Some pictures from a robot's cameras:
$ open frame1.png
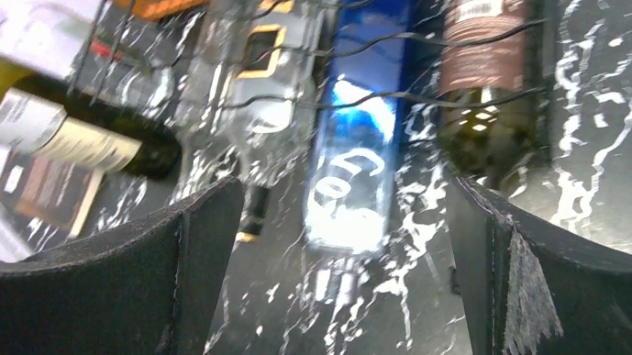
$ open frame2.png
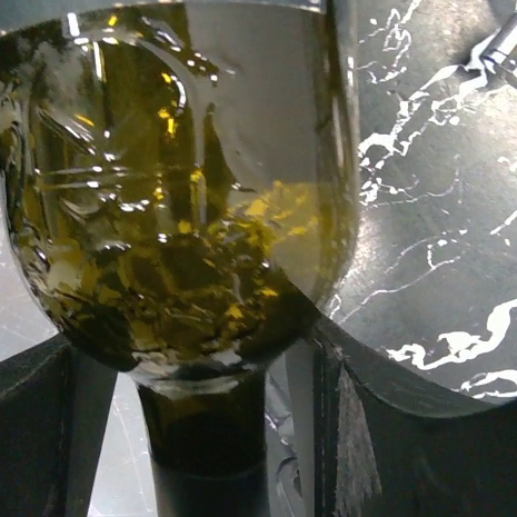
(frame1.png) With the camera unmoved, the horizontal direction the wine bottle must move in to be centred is right.
